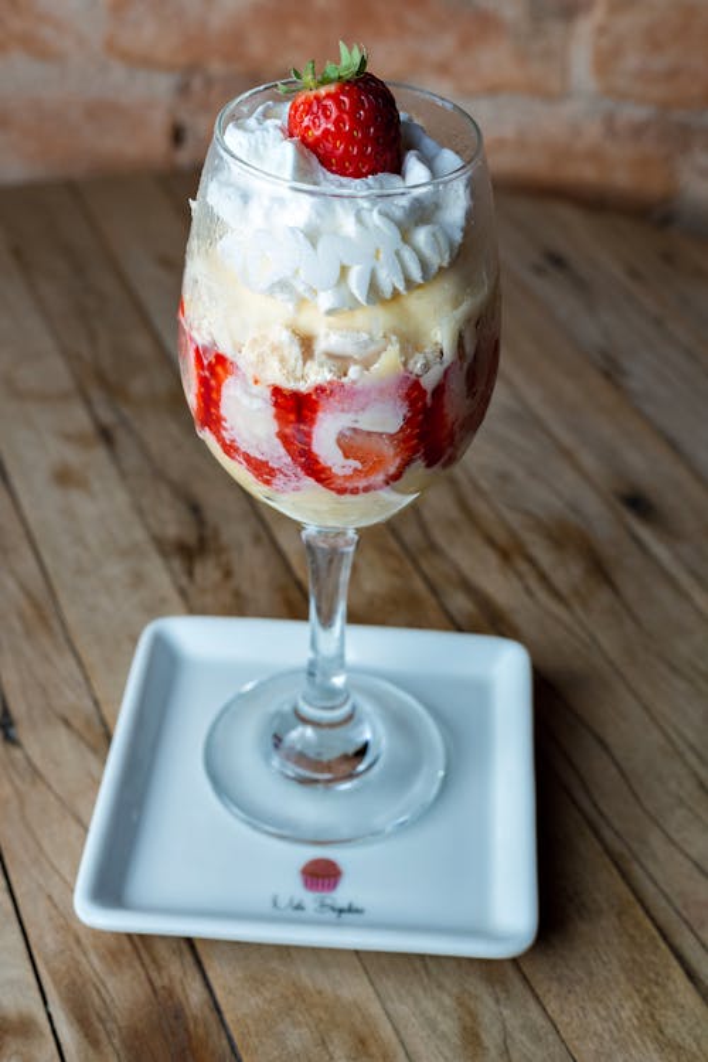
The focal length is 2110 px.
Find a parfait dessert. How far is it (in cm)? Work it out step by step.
Position in the image: (339, 397)
Edges: (322, 838), (344, 46)
Size in pixels = sqrt((344 - 322)^2 + (838 - 46)^2) = 792 px
Actual size ≈ 19.2 cm
Depth = focal length * actual size / size in pixels = 2110 * 19.2 / 792 = 51.2 cm
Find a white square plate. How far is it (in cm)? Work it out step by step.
Position in the image: (257, 871)
Edges: (99, 799), (533, 807)
Size in pixels = sqrt((533 - 99)^2 + (807 - 799)^2) = 434 px
Actual size ≈ 11.6 cm
Depth = focal length * actual size / size in pixels = 2110 * 11.6 / 434 = 56.4 cm
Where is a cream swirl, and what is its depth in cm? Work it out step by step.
Position in the image: (334, 223)
Edges: (210, 203), (462, 231)
Size in pixels = sqrt((462 - 210)^2 + (231 - 203)^2) = 254 px
Actual size ≈ 5.9 cm
Depth = focal length * actual size / size in pixels = 2110 * 5.9 / 254 = 49.0 cm
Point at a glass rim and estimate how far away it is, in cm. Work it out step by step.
Position in the image: (353, 191)
Edges: (217, 143), (480, 155)
Size in pixels = sqrt((480 - 217)^2 + (155 - 143)^2) = 263 px
Actual size ≈ 6.4 cm
Depth = focal length * actual size / size in pixels = 2110 * 6.4 / 263 = 51.3 cm
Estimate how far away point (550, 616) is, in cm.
65.6
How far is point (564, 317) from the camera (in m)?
0.804
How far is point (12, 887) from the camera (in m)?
0.549
